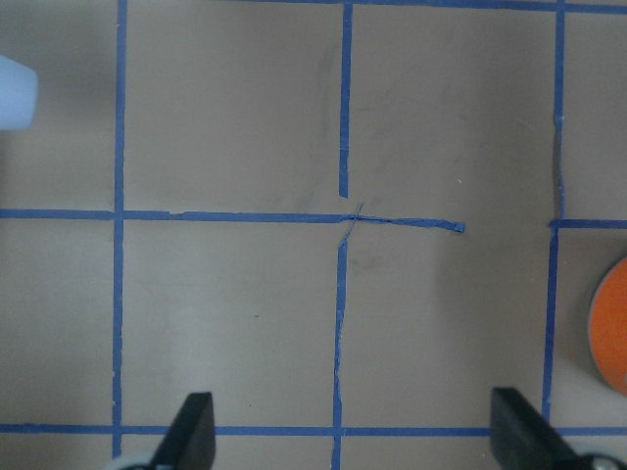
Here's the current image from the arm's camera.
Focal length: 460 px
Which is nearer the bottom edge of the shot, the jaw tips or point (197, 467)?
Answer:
point (197, 467)
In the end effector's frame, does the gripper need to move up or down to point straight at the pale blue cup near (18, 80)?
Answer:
up
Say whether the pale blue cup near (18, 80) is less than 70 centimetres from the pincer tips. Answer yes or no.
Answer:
yes
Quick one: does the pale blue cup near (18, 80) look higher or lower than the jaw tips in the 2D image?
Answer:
higher
